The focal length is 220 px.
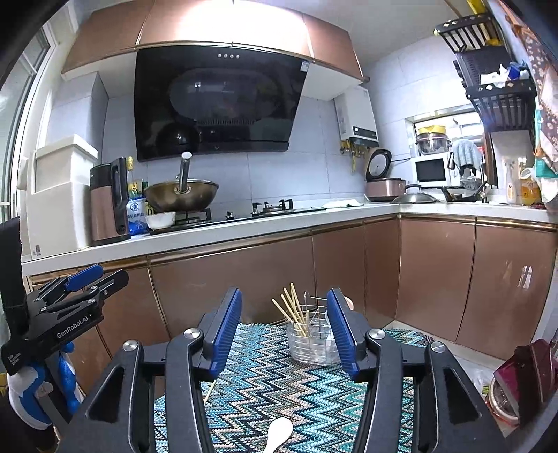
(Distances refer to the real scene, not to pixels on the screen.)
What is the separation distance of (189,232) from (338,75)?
1.26 m

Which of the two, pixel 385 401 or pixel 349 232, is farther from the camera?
pixel 349 232

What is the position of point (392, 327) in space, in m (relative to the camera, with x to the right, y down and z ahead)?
(0.690, 0.569, 1.154)

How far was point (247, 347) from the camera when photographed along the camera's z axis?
0.56 meters

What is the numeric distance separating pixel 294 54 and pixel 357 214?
0.91m

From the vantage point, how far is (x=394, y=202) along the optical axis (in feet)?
3.54

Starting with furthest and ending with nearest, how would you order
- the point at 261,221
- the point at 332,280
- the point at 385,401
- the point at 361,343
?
the point at 332,280 → the point at 261,221 → the point at 361,343 → the point at 385,401

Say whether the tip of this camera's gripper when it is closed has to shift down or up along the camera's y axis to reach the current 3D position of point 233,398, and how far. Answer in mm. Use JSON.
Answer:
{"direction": "down", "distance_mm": 313}

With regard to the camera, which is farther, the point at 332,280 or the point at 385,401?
the point at 332,280

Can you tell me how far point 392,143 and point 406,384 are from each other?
5.754 feet

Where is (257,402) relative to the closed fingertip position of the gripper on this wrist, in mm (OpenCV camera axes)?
(-55, 309, 219)

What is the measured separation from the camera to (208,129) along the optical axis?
952 mm

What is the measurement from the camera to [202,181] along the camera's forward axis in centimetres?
73.9

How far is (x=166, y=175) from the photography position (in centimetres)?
101.1

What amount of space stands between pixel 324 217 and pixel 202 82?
0.80m

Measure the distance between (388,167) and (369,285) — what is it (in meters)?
1.09

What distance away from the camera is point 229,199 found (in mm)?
1199

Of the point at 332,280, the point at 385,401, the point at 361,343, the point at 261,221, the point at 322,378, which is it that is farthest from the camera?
the point at 332,280

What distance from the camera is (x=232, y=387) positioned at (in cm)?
39.6

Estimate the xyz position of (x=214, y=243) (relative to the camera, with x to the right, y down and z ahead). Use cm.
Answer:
(-20.8, 1.8, 62.3)

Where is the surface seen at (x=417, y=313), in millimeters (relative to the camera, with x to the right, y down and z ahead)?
(760, 432, 999)

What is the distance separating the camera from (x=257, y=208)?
1012mm

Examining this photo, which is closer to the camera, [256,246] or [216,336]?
[216,336]

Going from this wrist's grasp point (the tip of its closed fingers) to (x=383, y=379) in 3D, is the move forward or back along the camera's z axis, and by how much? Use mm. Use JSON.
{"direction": "back", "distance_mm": 74}

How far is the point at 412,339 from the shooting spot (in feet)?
1.51

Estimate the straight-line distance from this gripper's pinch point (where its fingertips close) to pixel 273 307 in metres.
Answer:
0.65

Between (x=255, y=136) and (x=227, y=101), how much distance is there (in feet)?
0.98
